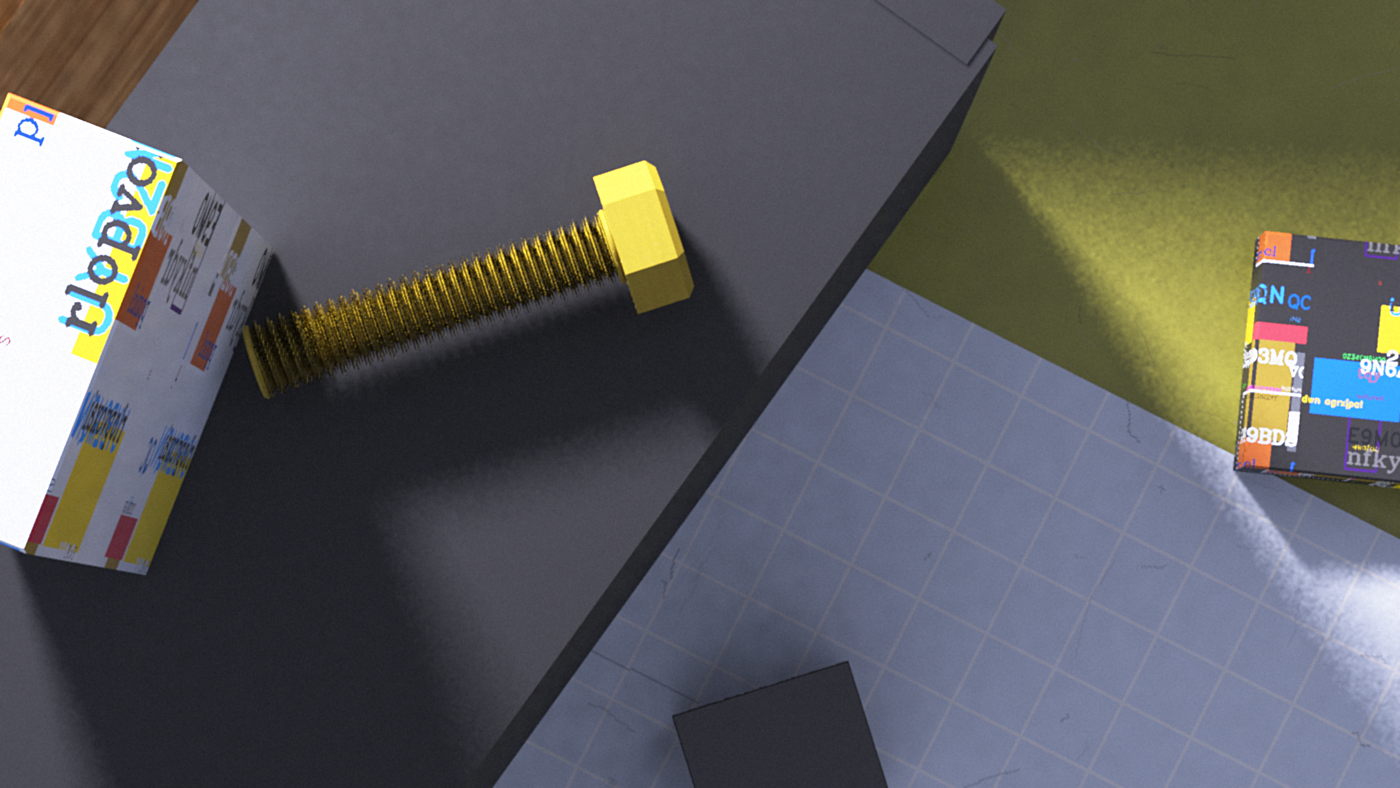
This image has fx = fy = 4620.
- Is the bolt @ column 488, row 287 more distant from the camera than 2 feet?
[a] No
[b] Yes
- b
- How far back from the lens is the box @ column 108, row 333?
[a] 1.8 feet
[b] 3.2 feet
- b
- The box @ column 108, row 333 is how far from the bolt @ column 488, row 287?
[a] 0.6 feet
[b] 0.3 feet
- a
- How far does the surface at column 1321, row 58 lie from the point of view of this shot?
[a] 4.6 feet
[b] 9.5 feet
[c] 19.4 feet
- a
- Which is farther out, the surface at column 969, row 258 or the surface at column 674, row 500?
[a] the surface at column 969, row 258
[b] the surface at column 674, row 500
- a
